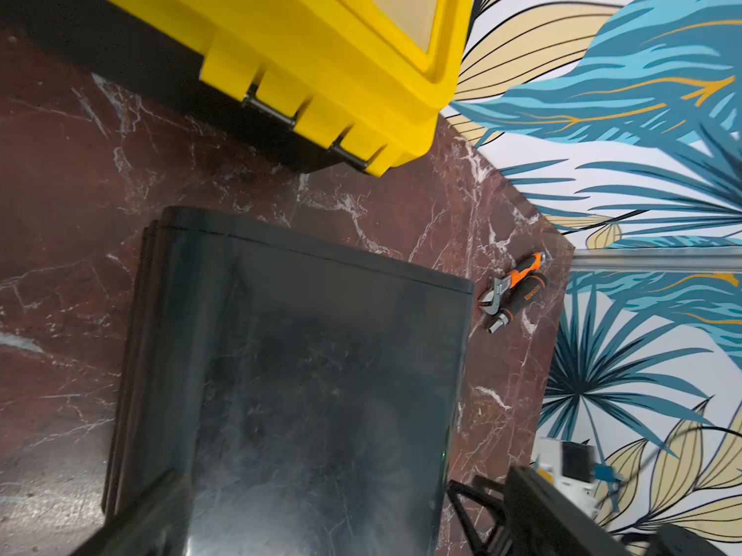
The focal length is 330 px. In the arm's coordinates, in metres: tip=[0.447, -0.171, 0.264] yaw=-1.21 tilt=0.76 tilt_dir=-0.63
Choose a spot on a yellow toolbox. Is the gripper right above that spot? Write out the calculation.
Yellow toolbox: at (337, 67)
Where the gripper would land: (263, 412)
Gap right in the image ≈ 0.052 m
Gap up in the image ≈ 0.152 m
Image right, in the arm's axes = (cos(yaw), sin(yaw)) = (cos(-1.21), sin(-1.21)) = (0.353, -0.936)
Image up, in the arm's axes = (-sin(yaw), cos(yaw)) = (0.936, 0.353)
Move = gap right × image right + gap up × image up = 0.052 × (0.353, -0.936) + 0.152 × (0.936, 0.353) = (0.161, 0.005) m
Target = tip + move = (0.447, -0.171) + (0.161, 0.005) = (0.608, -0.166) m
Length of the move = √(0.161² + 0.005²) = 0.161 m
Lined up (within 0.02 m)? 0.161 ≥ 0.02, so no
